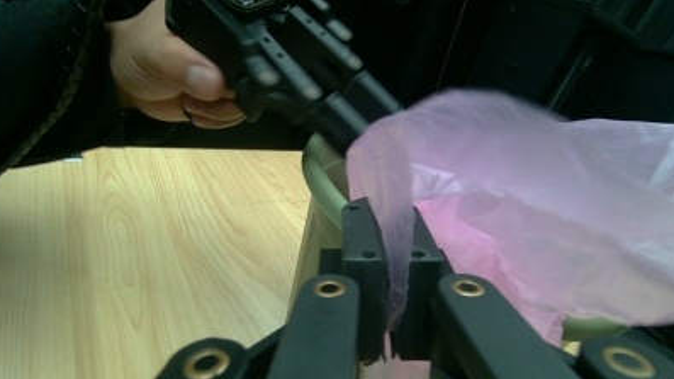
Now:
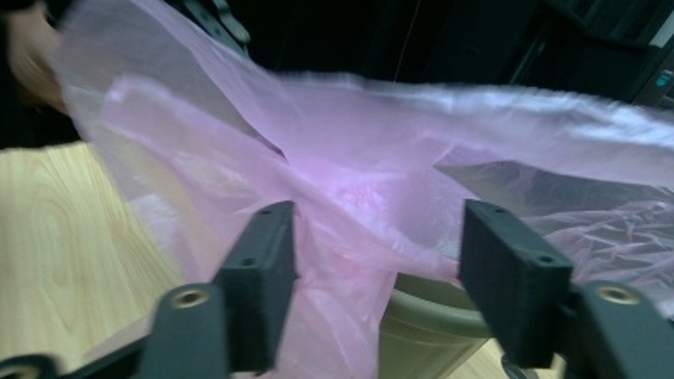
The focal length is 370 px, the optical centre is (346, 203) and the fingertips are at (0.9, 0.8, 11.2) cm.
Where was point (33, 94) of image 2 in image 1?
[128, 94]
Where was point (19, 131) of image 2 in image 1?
[112, 127]
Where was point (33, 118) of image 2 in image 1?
[122, 117]
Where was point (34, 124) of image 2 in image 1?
[125, 121]
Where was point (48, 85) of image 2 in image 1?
[145, 85]
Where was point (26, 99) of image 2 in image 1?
[123, 102]
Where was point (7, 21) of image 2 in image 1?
[112, 29]
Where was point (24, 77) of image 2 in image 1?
[123, 77]
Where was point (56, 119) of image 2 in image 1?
[143, 119]
